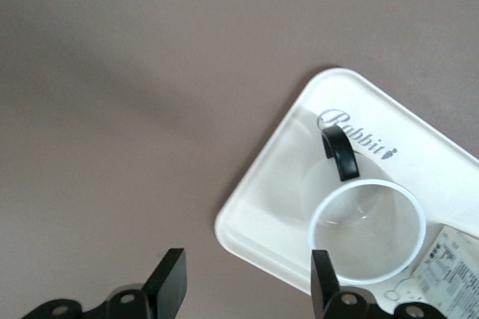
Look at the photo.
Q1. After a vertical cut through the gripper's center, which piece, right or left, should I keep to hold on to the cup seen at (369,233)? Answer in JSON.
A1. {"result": "right"}

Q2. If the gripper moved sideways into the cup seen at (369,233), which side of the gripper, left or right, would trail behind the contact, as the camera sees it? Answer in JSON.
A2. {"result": "left"}

